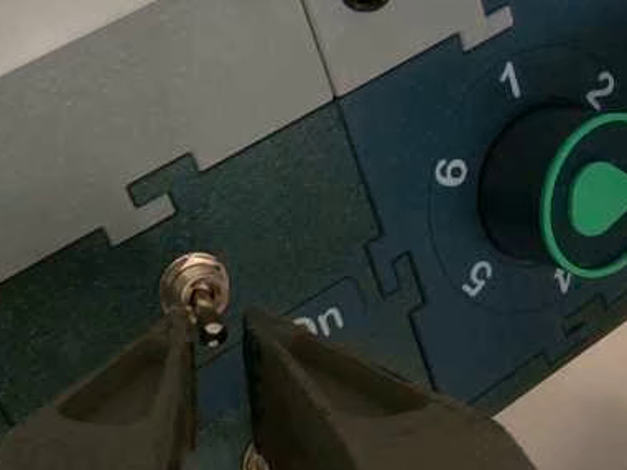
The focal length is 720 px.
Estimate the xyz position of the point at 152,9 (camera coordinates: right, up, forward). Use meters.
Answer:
(-0.033, 0.047, 0.144)

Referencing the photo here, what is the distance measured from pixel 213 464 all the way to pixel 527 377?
0.335 feet

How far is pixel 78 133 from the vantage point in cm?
14.1

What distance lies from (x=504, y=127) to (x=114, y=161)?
0.107m

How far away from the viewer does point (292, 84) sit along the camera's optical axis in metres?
0.165

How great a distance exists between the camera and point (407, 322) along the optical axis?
0.200 metres

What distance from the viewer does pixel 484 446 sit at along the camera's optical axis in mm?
86

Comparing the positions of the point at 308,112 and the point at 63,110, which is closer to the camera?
the point at 63,110

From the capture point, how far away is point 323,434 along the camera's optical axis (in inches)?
3.58

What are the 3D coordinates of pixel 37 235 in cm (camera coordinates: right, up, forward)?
(-5.8, 0.0, 14.2)

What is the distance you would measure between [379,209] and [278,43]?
0.165 feet

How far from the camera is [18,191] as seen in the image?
0.138 metres

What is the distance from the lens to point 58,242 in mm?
144

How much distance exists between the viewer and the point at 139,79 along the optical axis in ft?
0.477

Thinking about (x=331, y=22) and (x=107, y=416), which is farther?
(x=331, y=22)

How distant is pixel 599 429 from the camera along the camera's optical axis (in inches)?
15.69

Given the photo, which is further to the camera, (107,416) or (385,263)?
(385,263)

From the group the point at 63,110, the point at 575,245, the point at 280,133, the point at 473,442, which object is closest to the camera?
the point at 473,442

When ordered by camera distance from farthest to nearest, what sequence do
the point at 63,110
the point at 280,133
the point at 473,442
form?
the point at 280,133, the point at 63,110, the point at 473,442

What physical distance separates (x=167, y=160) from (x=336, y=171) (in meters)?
0.044

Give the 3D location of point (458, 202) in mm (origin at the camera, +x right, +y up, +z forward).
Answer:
(37, 9, 199)

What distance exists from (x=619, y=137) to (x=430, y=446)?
0.136m
